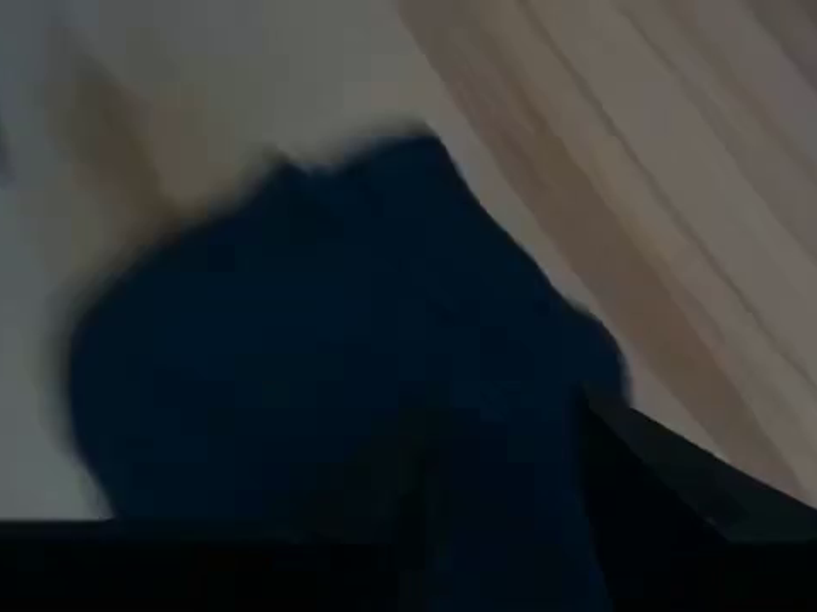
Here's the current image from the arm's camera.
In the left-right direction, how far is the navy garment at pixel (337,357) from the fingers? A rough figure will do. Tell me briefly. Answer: Estimate: 0.05 metres left.
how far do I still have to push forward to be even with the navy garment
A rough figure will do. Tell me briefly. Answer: 0.06 metres or so.
